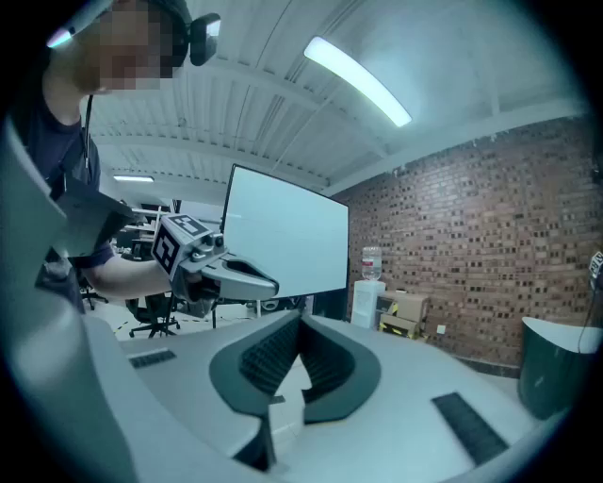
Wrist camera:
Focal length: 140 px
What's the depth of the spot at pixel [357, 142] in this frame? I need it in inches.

72.4 inches.

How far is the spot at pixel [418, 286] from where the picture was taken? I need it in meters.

1.328 meters.

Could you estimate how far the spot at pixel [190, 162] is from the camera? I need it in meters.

2.318 meters.

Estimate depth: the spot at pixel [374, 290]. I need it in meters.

1.505 meters.

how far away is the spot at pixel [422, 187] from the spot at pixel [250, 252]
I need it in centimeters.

199.2 centimeters.

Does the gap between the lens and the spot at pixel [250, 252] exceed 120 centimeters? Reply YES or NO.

NO.

